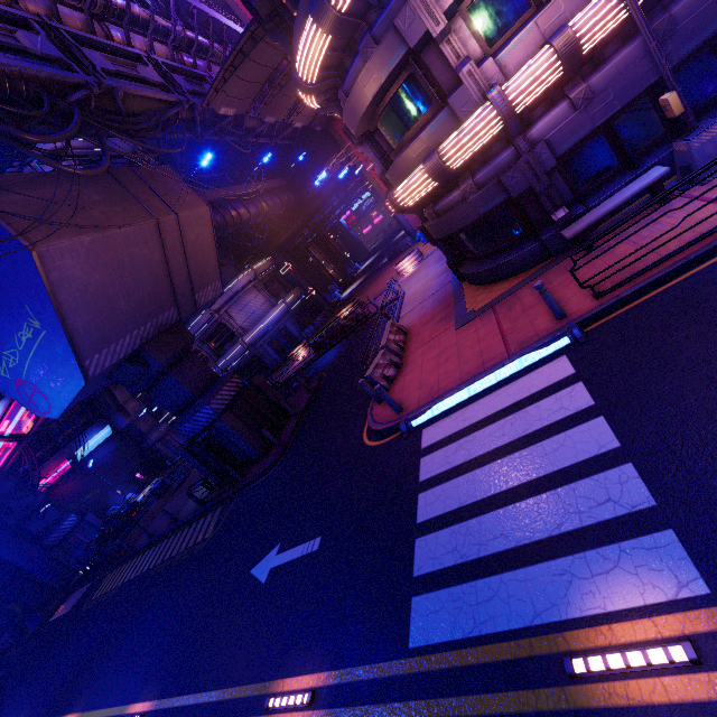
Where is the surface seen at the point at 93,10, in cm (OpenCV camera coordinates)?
(-1048, -1376, 1418)

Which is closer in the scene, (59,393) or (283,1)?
(283,1)

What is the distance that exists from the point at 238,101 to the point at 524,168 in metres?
14.2

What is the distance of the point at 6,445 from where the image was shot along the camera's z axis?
60.0ft

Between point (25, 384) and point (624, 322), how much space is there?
64.9 feet

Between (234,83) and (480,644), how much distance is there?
20.4 metres

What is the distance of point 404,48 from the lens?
9.34 metres

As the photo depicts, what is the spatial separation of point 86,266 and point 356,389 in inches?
435

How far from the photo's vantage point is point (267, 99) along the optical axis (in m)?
19.0

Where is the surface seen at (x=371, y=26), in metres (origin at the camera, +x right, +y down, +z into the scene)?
(0.34, -8.87, 9.58)

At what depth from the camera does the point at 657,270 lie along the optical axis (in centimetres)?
728

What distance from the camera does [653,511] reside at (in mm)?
4379

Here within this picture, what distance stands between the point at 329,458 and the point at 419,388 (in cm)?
396

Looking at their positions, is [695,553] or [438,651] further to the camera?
[438,651]

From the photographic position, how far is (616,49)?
872 centimetres

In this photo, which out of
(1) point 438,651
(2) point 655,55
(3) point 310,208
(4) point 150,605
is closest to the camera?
(1) point 438,651

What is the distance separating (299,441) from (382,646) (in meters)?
10.5

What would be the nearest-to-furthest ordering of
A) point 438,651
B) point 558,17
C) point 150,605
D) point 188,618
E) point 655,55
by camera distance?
1. point 438,651
2. point 655,55
3. point 558,17
4. point 188,618
5. point 150,605

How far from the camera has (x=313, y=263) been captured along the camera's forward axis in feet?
156

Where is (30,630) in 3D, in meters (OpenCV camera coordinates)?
(-22.88, 18.97, 25.03)

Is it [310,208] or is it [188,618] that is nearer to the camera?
[188,618]

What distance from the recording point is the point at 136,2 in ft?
49.1

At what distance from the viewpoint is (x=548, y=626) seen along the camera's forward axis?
168 inches
